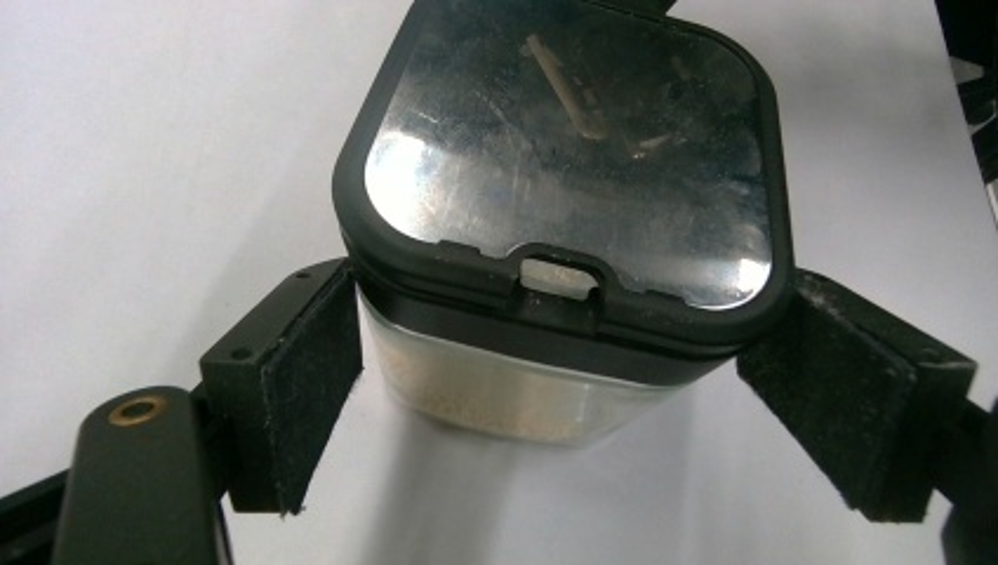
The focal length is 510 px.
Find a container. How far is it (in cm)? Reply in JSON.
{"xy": [559, 187], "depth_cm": 8.7}
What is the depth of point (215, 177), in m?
0.178
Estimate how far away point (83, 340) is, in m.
0.148
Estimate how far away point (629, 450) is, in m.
0.151
